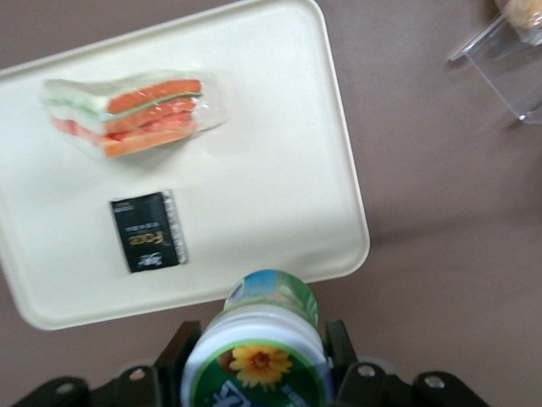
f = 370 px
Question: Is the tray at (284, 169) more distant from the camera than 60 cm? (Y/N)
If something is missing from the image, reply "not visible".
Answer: N

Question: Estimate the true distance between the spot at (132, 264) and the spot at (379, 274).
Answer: 24.3 cm

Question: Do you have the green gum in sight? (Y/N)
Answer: Y

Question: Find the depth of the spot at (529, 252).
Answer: 34.0 cm

